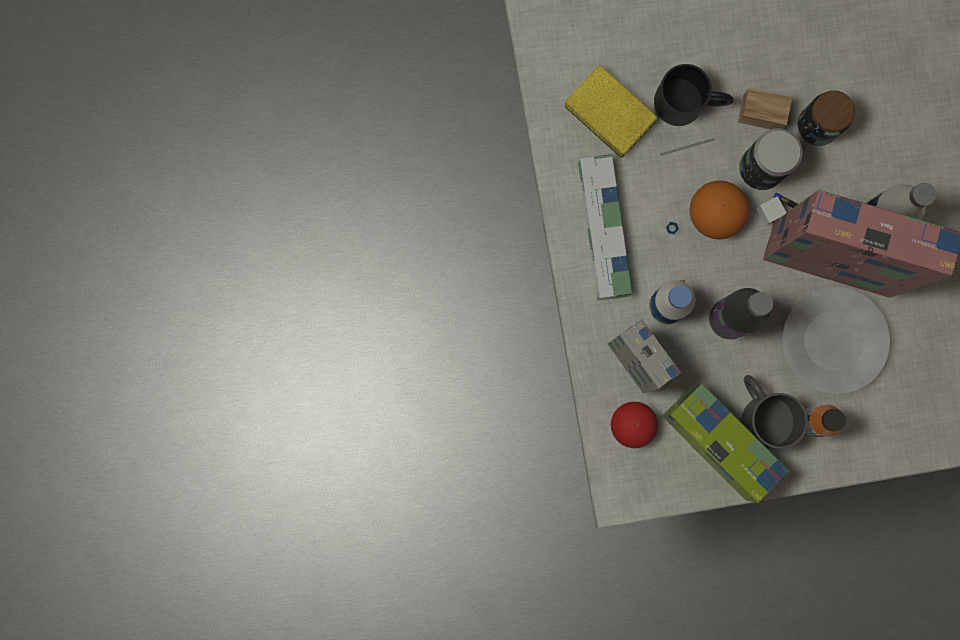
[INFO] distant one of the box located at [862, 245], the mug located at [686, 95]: the mug
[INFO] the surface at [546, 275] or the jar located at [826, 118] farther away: the surface at [546, 275]
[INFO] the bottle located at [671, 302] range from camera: 1.98 m
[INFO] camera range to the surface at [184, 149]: 2.89 m
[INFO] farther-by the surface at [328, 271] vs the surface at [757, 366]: 0.75 m
